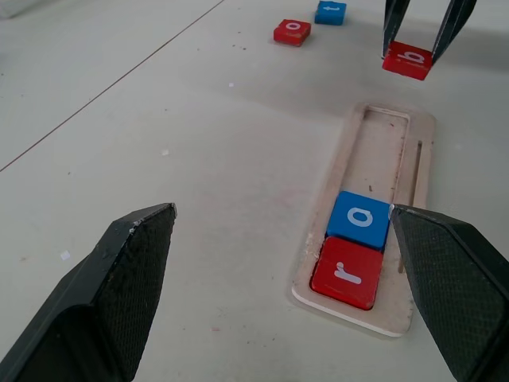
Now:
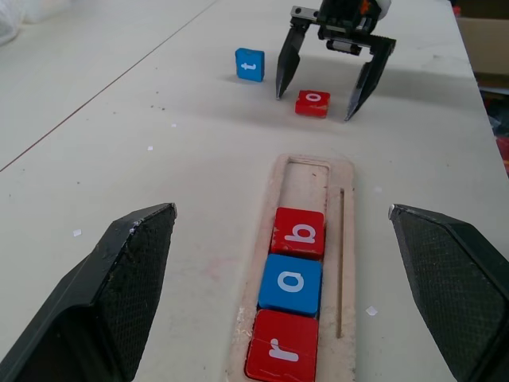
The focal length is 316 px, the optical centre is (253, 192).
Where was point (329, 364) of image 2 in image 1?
[389, 292]
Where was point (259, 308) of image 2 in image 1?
[327, 235]
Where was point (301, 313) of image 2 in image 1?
[368, 246]
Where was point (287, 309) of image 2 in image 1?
[354, 240]
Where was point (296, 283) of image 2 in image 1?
[365, 219]
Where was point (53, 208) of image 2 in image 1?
[145, 129]
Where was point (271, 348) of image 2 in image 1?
[336, 269]
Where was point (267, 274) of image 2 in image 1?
[337, 208]
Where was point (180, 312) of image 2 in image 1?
[253, 230]
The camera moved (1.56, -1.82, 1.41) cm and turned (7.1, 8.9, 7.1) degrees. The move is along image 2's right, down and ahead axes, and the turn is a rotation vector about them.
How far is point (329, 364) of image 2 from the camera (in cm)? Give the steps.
Same point in image 1: (389, 292)
Lens distortion: small
Without the rotation = (389, 292) rotated by (-7.1, -8.9, -7.1) degrees = (352, 315)
Parallax in y = 315 − 364 = -49 px
Pixels from centre = 315 − 192 = 123 px
Depth = (focal length × move down − pixels from centre × move ahead) ÷ parallax = (316 × (-1.82) − 123 × 1.41) ÷ (-49) = (-575.12 − 173.43) ÷ (-49) = -748.55 ÷ (-49) = 15.3 cm
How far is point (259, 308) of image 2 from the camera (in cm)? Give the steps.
Same point in image 1: (327, 235)
Lens distortion: small
Without the rotation = (327, 235) rotated by (-7.1, -8.9, -7.1) degrees = (285, 268)
Parallax in y = 268 − 308 = -40 px
Pixels from centre = 268 − 192 = 76 px
Depth = (focal length × move down − pixels from centre × move ahead) ÷ parallax = (316 × (-1.82) − 76 × 1.41) ÷ (-40) = (-575.12 − 107.16) ÷ (-40) = -682.28 ÷ (-40) = 17.1 cm
